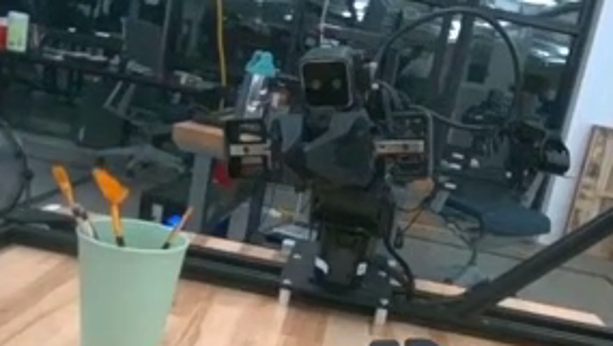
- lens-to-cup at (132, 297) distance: 0.50 meters
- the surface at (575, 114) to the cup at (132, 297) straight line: 4.45 meters
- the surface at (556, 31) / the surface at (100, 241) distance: 4.49 meters
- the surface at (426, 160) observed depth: 0.60 meters
